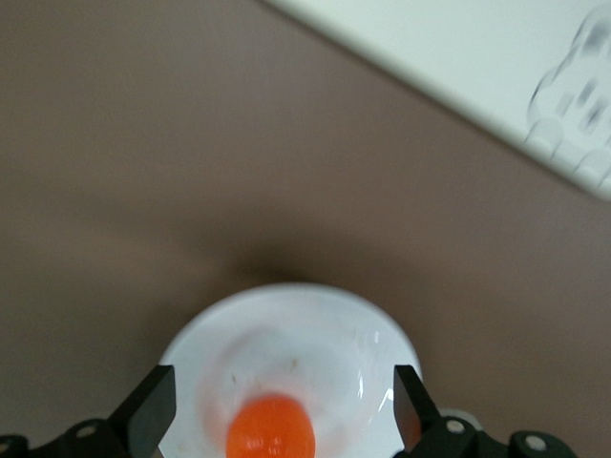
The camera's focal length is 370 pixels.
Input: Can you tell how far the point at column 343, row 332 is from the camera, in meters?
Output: 0.33
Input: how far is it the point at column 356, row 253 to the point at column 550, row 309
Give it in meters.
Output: 0.20
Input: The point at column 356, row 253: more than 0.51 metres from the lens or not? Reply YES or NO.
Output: NO
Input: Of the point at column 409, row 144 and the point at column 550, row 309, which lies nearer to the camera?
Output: point at column 409, row 144
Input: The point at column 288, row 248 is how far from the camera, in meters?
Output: 0.31
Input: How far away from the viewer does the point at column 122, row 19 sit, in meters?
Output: 0.25
